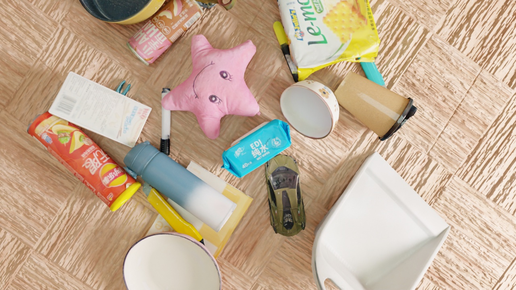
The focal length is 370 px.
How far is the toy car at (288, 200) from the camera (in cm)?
71.3
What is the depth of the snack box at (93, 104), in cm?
68.2
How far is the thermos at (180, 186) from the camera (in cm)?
68.8
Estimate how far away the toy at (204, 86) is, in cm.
68.2
